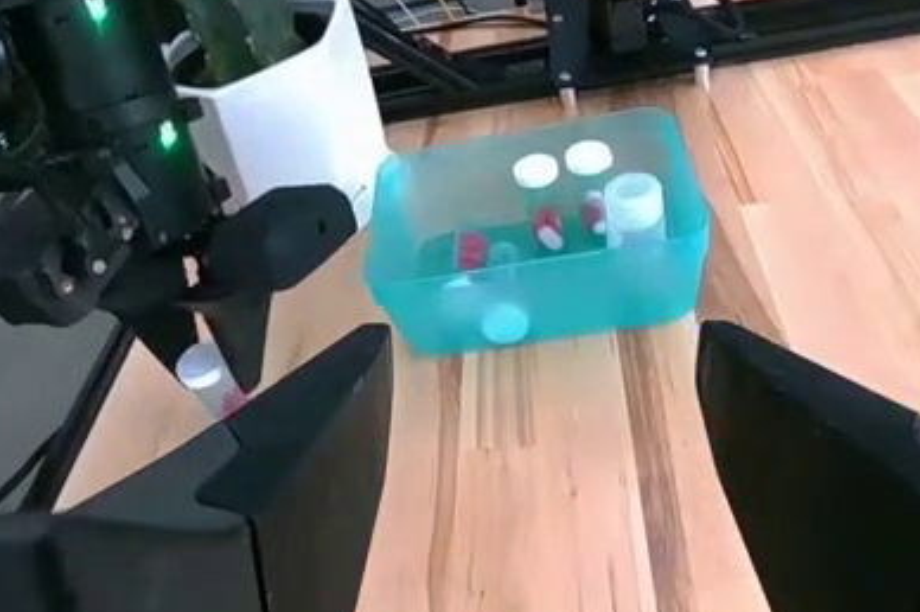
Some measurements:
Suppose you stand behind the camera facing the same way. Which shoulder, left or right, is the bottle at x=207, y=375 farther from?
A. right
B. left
A. right

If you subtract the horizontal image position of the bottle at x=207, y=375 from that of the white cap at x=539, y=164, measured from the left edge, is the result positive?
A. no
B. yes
B. yes

